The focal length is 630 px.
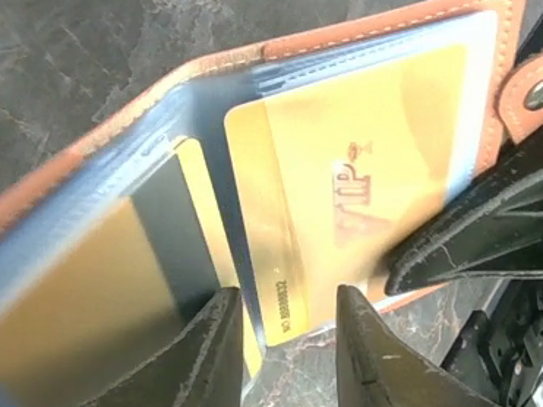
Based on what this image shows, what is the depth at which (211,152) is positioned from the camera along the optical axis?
12.4 cm

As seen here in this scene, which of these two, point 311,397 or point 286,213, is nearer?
point 286,213

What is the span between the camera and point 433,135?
0.483 feet

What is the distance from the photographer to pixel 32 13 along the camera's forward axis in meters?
0.251

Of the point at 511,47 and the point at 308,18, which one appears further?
the point at 308,18

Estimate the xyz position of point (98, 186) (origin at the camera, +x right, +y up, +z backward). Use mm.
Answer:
(-28, 3, -106)

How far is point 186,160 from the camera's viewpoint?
0.121 meters

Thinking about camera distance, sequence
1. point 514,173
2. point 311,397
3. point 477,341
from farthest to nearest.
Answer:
1. point 477,341
2. point 311,397
3. point 514,173

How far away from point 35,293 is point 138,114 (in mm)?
35

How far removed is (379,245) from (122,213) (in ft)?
0.257

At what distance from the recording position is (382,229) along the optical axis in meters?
0.163

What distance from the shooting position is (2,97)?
0.239 m

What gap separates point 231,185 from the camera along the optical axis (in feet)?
0.431

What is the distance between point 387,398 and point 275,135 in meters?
0.063

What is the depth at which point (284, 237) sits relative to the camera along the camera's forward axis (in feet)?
0.487

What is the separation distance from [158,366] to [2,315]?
26mm

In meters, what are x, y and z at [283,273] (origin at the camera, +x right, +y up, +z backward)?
(0.003, -0.017, -0.156)

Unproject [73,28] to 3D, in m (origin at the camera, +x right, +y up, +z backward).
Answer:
(-0.080, 0.071, -0.262)

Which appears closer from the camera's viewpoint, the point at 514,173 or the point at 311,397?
the point at 514,173

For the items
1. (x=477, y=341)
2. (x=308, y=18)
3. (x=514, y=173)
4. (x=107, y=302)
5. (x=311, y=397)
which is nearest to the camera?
(x=107, y=302)

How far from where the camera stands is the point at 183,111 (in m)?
0.118

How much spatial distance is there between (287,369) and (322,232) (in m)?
0.182

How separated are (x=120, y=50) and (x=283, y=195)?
16.4 cm
